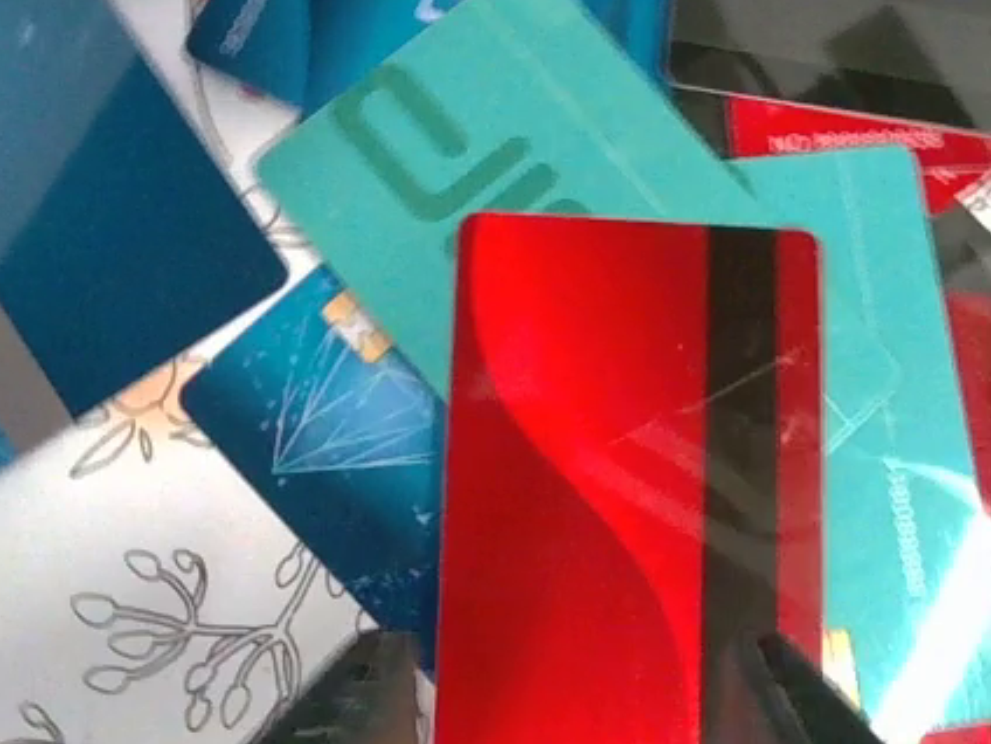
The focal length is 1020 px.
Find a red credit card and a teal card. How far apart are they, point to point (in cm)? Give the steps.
Red credit card: pixel (629, 466), depth ≈ 14.4 cm
Teal card: pixel (513, 120), depth ≈ 15.0 cm
Difference in the image plane ≈ 5.3 cm
Depth difference = 15.0 - 14.4 = 0.6 cm
Straight-line distance = √(difference in the image plane² + depth difference²) = √(5.3² + 0.6²) = 5.3 cm
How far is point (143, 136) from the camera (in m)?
0.149
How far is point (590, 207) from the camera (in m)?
0.149
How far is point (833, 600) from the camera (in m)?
0.144
